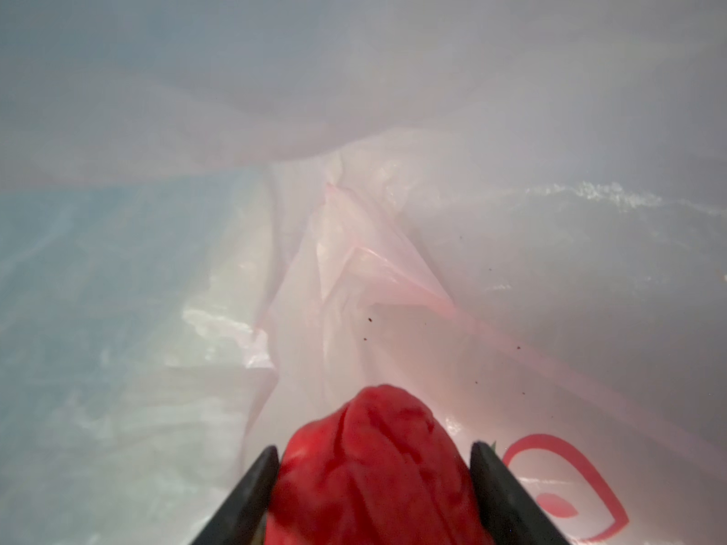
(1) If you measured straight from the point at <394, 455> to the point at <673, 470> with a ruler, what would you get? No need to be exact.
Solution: 6 inches
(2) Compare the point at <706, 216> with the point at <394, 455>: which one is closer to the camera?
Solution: the point at <394, 455>
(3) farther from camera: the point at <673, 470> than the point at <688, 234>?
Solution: no
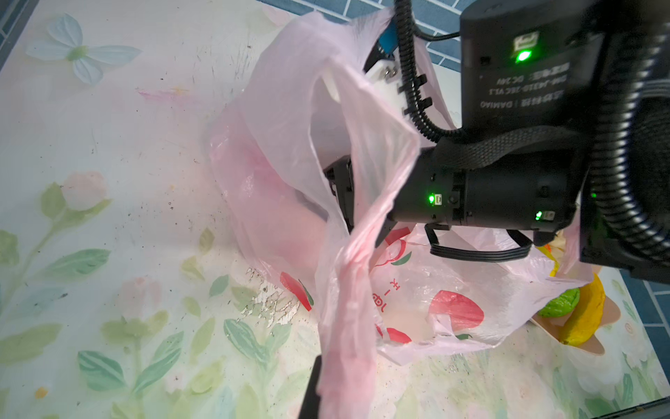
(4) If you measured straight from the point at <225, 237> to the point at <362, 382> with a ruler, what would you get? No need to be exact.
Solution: 10 inches
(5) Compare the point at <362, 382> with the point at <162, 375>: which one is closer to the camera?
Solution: the point at <362, 382>
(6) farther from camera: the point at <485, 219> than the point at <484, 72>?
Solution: yes
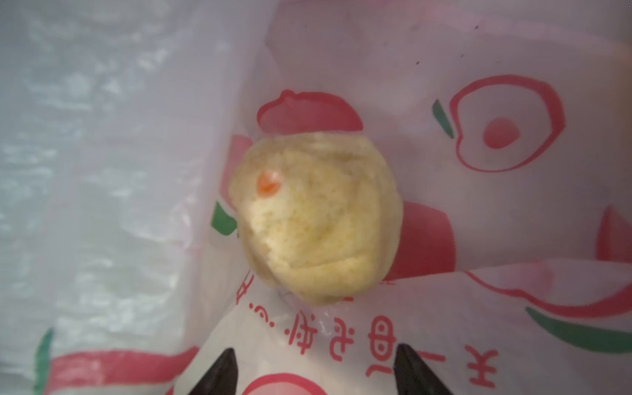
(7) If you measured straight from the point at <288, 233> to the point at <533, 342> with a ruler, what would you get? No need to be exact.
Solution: 5 inches
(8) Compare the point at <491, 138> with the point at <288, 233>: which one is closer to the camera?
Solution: the point at <288, 233>
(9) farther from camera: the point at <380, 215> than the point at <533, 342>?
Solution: no
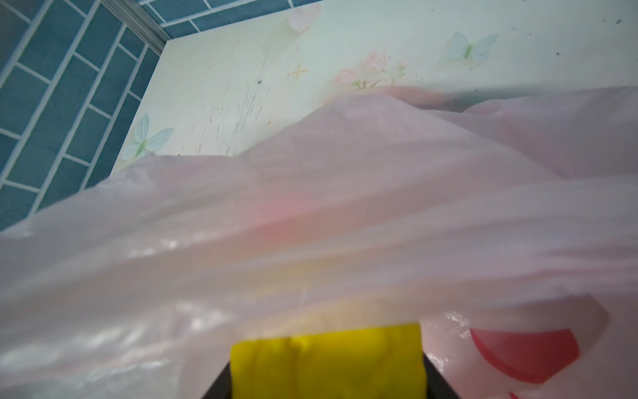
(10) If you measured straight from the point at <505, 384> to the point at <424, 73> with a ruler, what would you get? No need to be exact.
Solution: 10 inches
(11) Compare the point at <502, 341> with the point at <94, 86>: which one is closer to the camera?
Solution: the point at <502, 341>
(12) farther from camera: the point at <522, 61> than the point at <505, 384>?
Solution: yes
